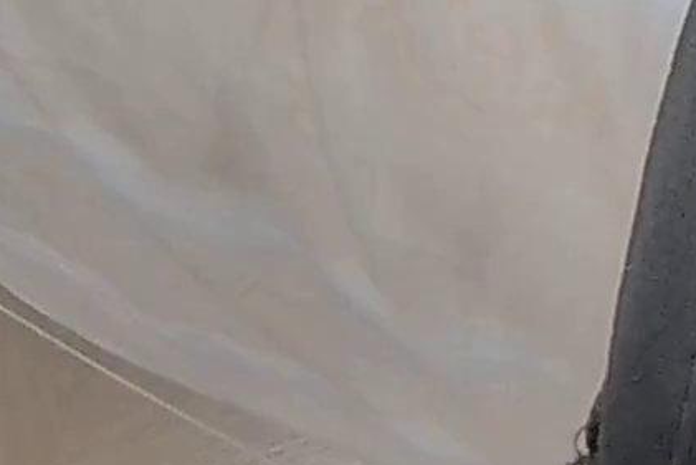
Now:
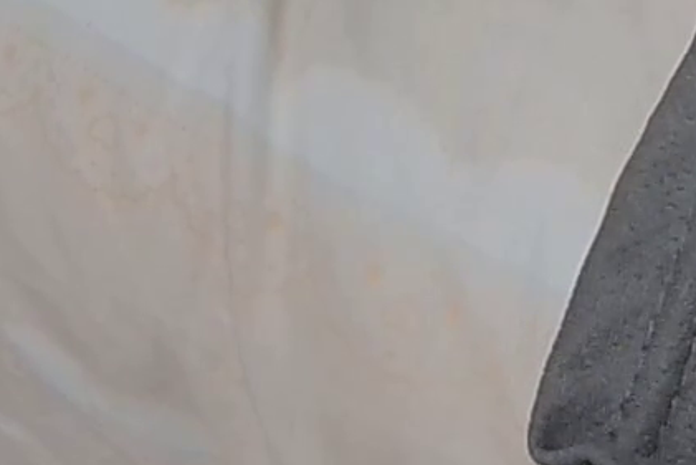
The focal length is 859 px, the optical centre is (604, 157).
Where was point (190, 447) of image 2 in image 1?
[261, 236]
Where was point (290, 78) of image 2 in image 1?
out of view
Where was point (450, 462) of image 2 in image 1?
[549, 206]
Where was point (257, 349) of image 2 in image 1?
[332, 97]
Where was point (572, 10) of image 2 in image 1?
out of view
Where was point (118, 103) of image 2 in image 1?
out of view
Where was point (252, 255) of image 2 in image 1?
out of view
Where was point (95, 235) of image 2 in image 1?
out of view
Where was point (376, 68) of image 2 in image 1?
out of view
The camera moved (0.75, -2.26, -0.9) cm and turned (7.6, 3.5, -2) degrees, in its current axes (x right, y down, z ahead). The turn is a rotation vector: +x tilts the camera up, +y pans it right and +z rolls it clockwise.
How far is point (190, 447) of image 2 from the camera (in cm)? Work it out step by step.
Same point in image 1: (261, 236)
Lens distortion: too large to triangulate
Estimated depth ≈ 13.8 cm
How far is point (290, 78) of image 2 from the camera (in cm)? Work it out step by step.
Same point in image 1: out of view, so can't triangulate
Estimated depth ≈ 12.0 cm
